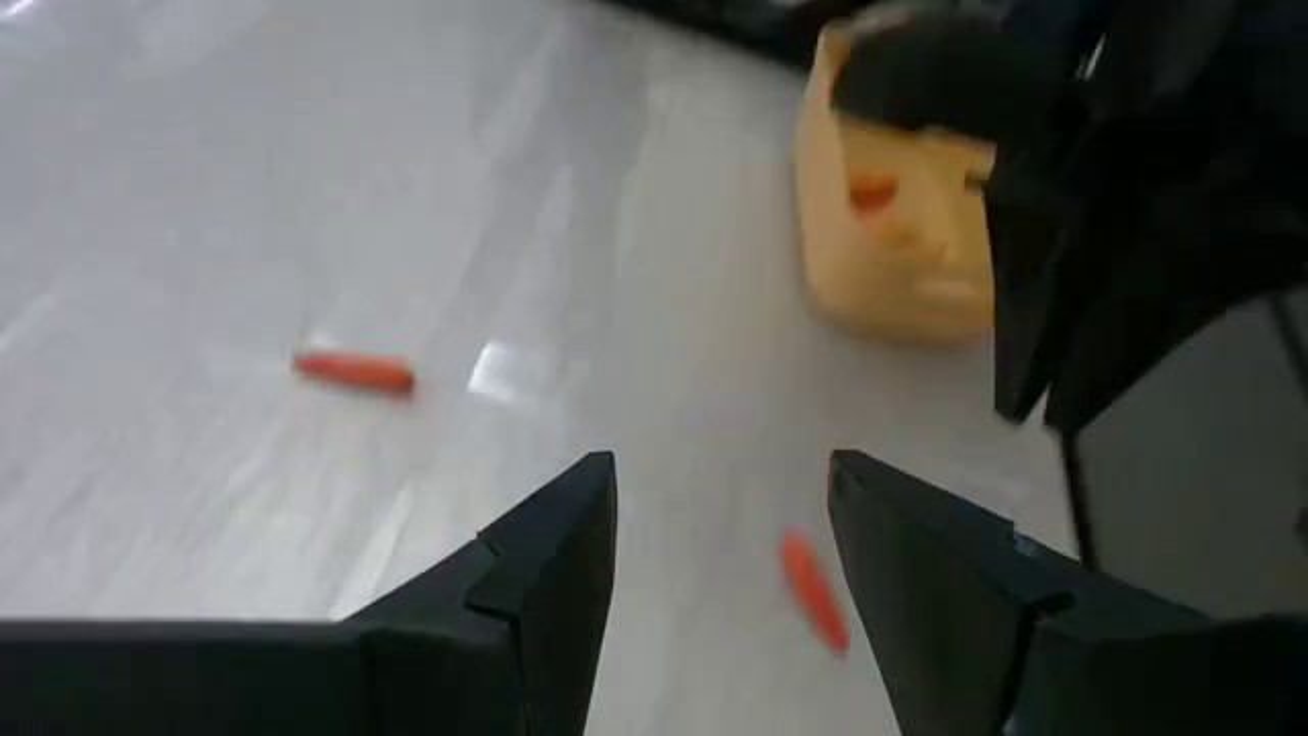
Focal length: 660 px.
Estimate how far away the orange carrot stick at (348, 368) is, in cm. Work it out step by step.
Real size ≈ 5.6 cm
Edges: (294, 360), (413, 378)
Apparent size = √((413 - 294)² + (378 - 360)²) = 120 px
Depth = focal length · real size / apparent size = 660 · 5.6 / 120 = 30.8 cm
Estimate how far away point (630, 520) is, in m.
0.31
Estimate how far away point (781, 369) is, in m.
0.38
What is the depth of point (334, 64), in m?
0.42
